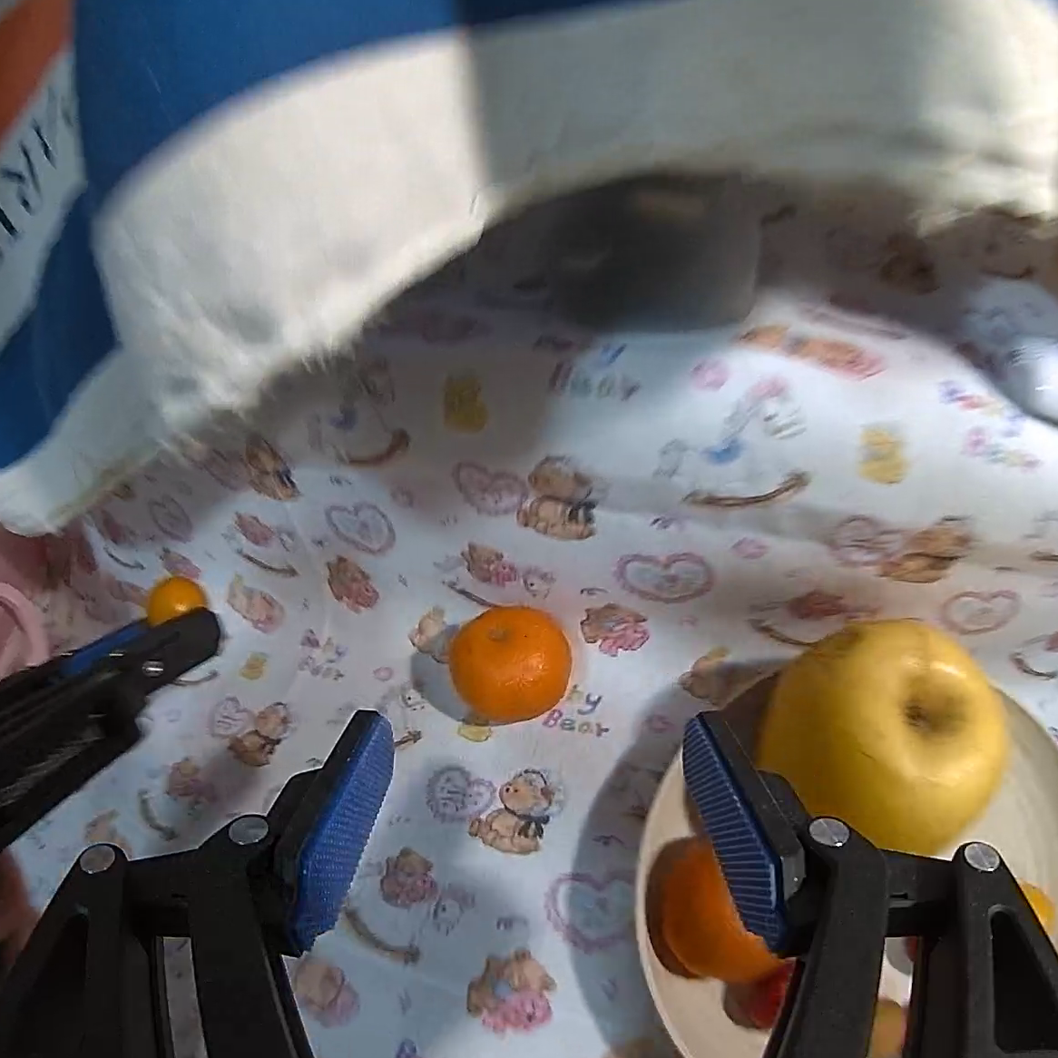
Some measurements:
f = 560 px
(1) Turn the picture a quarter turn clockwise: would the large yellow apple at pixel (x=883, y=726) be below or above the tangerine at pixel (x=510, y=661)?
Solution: below
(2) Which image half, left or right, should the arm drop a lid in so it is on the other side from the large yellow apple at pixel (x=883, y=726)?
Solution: left
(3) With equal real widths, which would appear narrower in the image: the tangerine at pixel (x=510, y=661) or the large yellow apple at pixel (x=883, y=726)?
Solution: the tangerine
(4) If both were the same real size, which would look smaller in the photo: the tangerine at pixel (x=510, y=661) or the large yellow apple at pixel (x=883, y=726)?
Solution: the tangerine
